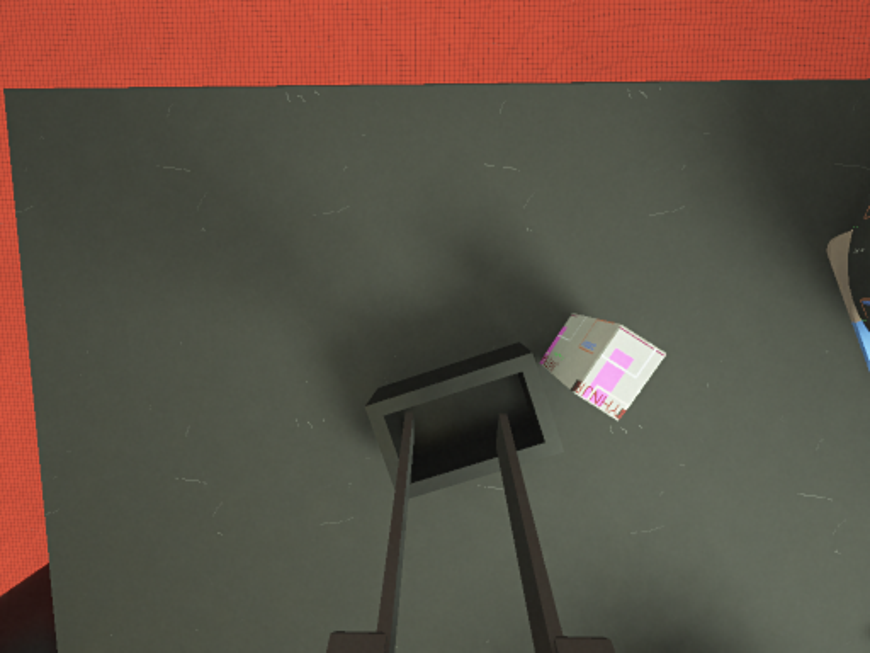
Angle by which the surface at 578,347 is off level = 90 deg
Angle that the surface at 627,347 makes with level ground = 0 deg
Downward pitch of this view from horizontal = 84 deg
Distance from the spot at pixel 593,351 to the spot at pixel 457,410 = 4 inches
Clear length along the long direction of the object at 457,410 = 3 inches
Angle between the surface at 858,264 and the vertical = 11 deg
